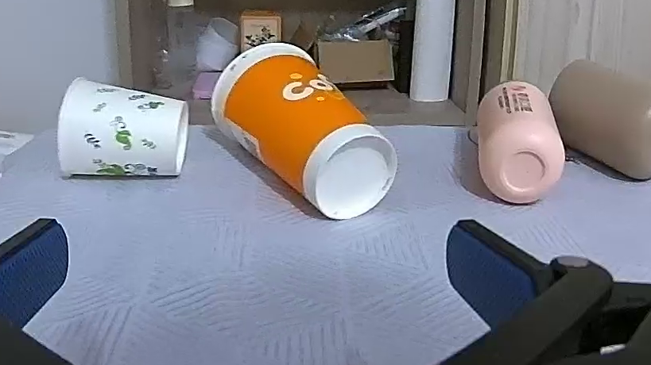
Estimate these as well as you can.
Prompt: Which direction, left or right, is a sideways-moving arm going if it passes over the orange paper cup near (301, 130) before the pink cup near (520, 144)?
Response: right

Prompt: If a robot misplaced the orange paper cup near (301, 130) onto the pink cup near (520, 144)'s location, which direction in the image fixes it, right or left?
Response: left

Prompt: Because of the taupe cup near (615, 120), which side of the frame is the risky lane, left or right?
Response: right

